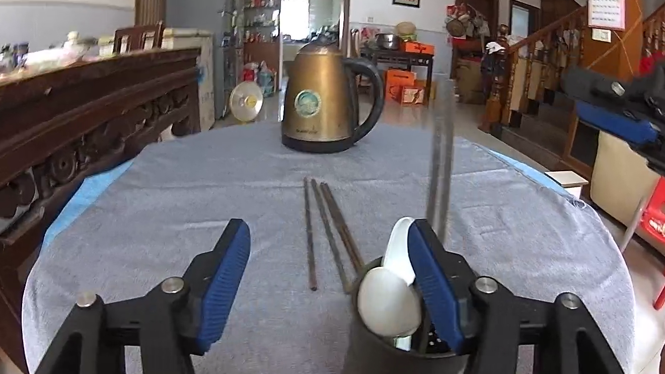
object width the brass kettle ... 19.5 centimetres
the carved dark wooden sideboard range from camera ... 46.6 centimetres
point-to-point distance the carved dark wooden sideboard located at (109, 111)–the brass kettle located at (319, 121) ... 40.5 centimetres
